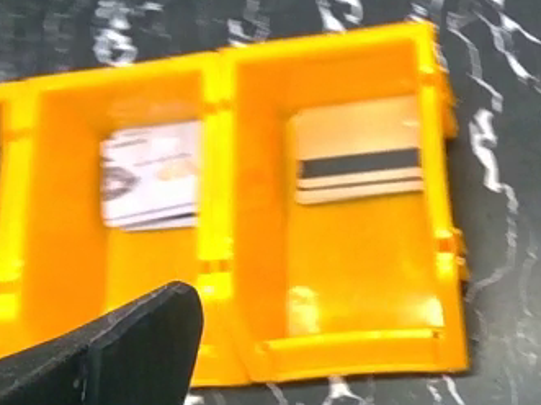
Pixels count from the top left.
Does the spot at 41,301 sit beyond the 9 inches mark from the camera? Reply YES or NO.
YES
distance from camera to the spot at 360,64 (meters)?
Around 0.396 meters.
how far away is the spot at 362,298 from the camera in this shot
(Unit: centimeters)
41.6 centimeters or so.
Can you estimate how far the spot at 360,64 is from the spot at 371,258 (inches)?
Straight line: 4.5 inches.
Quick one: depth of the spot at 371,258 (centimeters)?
Somewhere near 41.9 centimeters.
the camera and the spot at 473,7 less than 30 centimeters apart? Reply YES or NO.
NO
